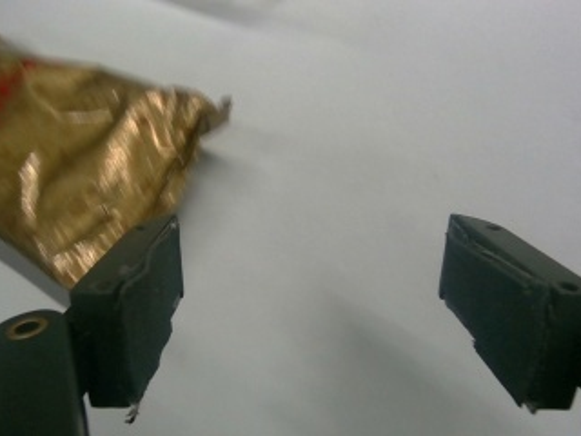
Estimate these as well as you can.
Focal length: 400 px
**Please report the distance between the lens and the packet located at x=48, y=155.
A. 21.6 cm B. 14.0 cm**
B

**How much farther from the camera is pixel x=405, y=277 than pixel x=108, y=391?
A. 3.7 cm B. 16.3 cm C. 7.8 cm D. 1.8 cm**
C

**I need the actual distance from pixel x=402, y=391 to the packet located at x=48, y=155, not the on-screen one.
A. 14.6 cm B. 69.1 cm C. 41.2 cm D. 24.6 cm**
A

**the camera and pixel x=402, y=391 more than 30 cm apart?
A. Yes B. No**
B

